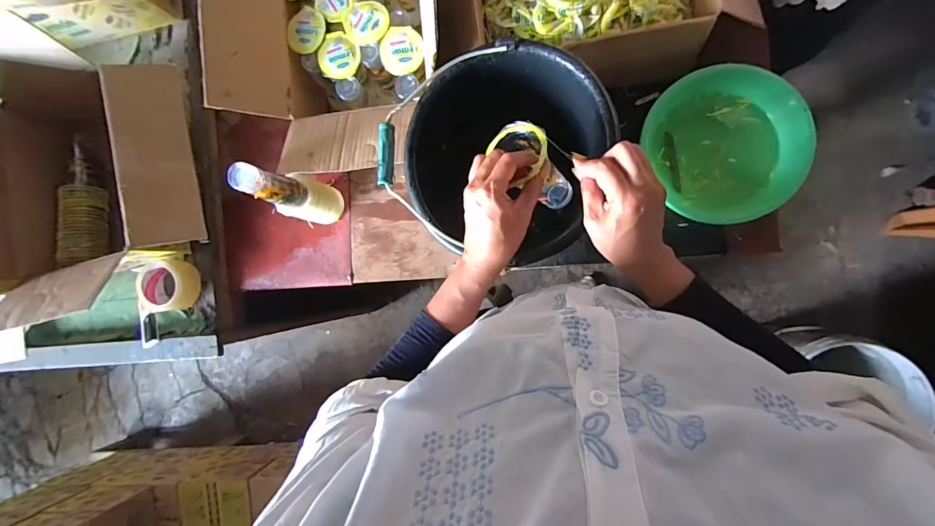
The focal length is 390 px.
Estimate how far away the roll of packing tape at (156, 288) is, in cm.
78.1
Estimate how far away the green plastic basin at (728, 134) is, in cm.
62.3
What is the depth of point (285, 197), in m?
0.640
